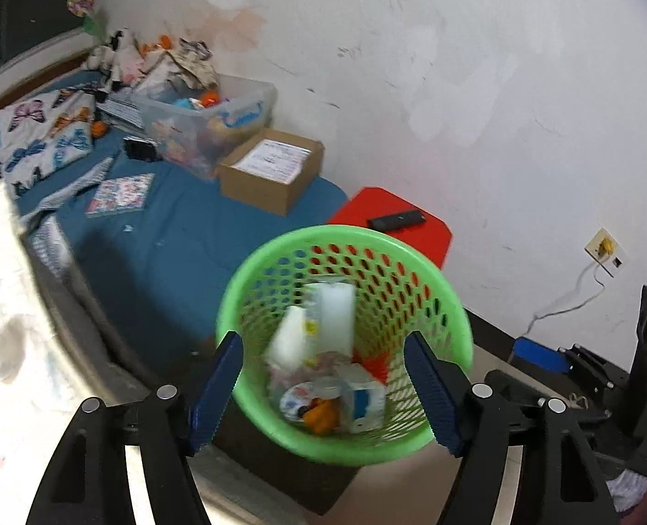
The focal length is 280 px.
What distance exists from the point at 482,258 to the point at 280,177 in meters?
0.65

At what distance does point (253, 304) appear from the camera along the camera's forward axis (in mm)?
312

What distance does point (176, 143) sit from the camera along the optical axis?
0.73 meters

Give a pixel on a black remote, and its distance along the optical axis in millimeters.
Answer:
[396, 219], 639 millimeters

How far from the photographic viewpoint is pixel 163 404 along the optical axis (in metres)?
0.07

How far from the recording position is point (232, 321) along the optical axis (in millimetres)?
252

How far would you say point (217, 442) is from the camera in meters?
0.37

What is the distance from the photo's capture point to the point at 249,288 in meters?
0.29

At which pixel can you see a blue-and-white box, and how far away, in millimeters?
(366, 403), 309 millimeters

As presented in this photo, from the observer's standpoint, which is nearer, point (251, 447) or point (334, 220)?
point (251, 447)

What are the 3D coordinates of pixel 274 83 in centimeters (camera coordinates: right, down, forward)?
(-15.6, -57.1, 76.5)

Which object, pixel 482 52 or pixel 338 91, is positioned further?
pixel 338 91

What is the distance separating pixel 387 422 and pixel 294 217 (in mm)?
566

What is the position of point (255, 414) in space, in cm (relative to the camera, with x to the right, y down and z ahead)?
(-5.5, 12.3, 20.1)

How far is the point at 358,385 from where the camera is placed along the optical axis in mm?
322

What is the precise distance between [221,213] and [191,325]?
32.5 centimetres

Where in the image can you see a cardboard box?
[271,171]

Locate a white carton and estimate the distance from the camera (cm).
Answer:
(329,316), 35.1 cm

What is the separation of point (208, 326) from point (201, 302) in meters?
0.06

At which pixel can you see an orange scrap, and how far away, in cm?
(320, 414), 35.1 cm

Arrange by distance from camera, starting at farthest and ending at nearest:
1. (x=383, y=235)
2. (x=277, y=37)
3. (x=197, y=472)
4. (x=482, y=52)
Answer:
(x=277, y=37), (x=482, y=52), (x=383, y=235), (x=197, y=472)

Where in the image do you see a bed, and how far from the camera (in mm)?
[161,245], 615 mm

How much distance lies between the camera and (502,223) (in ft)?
2.22
